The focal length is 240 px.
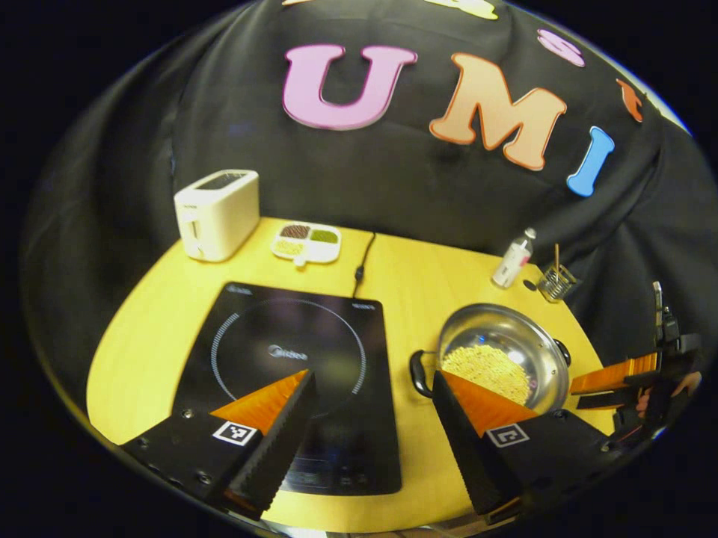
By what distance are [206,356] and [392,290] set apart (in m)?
0.37

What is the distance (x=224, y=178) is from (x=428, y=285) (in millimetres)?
576

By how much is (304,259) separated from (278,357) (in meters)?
0.27

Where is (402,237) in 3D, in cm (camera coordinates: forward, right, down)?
(65.5, 11.9, -9.9)

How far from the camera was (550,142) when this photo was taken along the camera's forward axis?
0.37m

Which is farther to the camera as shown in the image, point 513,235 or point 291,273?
point 513,235

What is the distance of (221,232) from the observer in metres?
0.40

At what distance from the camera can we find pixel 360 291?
0.47m

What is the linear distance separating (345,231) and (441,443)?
1.911ft

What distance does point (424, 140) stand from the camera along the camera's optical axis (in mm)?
461

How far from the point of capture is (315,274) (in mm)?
479

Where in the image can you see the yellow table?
[143, 350]

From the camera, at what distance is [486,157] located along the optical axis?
454 mm

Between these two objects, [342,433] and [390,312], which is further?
[390,312]

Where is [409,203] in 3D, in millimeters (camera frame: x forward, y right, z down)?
(578, 126, -190)

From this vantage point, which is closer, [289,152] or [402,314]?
[402,314]

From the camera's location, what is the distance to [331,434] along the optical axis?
193 millimetres

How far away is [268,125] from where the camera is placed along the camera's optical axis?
0.47m
